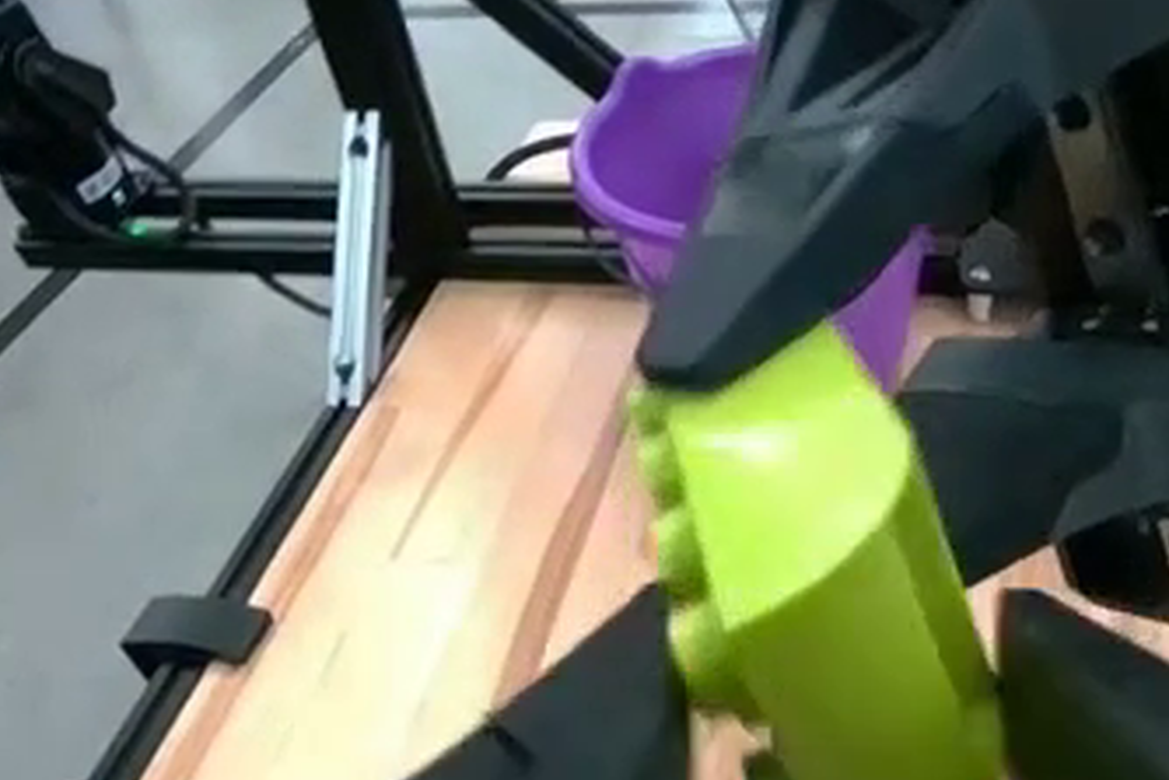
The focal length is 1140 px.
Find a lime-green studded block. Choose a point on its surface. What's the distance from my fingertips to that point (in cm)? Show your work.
Where the fingertips would meet: pixel (854, 631), depth: about 10.9 cm
Lime-green studded block: pixel (824, 627), depth: about 8.6 cm
Forward = object depth - fingertip depth = 8.6 - 10.9 = -2.3 cm
Right of the fingertips: about -0.4 cm
Down from the fingertips: about -0.4 cm
Distance = sqrt(forward^2 + right^2 + down^2) = sqrt((-2.3)^2 + (-0.4)^2 + (-0.4)^2) = 2.4 cm
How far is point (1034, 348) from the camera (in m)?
0.177
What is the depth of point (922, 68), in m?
0.128
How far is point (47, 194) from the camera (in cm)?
67.3
